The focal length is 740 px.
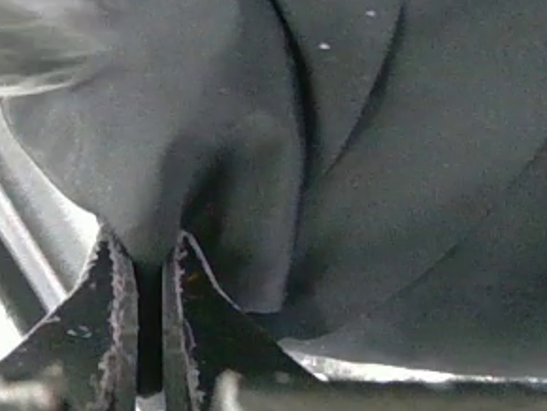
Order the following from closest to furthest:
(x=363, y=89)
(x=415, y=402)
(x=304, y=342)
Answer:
(x=415, y=402), (x=363, y=89), (x=304, y=342)

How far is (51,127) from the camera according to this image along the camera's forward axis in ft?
0.406

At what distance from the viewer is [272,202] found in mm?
128

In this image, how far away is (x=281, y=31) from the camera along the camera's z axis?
0.407 ft

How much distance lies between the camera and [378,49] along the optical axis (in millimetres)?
124

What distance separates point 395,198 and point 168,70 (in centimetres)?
4.6

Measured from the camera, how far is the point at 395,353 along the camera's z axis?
5.66 inches

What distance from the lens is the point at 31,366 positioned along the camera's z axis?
79mm

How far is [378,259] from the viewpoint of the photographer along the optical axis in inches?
5.39

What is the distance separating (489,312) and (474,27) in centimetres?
4.9

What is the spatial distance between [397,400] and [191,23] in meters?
0.091

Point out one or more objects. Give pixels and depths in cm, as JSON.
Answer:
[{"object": "black underwear", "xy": [457, 65], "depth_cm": 12.4}]

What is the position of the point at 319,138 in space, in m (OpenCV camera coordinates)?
(0.008, -0.012, 0.130)

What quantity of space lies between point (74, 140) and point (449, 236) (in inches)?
2.61

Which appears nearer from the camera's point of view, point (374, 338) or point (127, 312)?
point (127, 312)

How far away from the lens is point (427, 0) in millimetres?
121

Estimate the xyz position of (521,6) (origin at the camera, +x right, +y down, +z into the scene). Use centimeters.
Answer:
(3.8, -3.1, 11.8)

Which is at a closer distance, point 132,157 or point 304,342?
point 132,157
